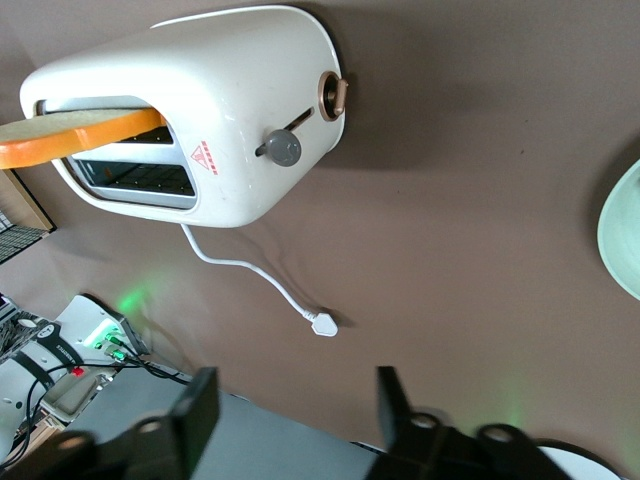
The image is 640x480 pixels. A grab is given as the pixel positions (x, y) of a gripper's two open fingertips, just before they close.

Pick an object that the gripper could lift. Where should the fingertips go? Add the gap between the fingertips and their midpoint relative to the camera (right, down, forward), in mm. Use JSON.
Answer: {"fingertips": [[249, 256], [288, 275]], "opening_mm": 65, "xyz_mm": [-79, 36, 547]}

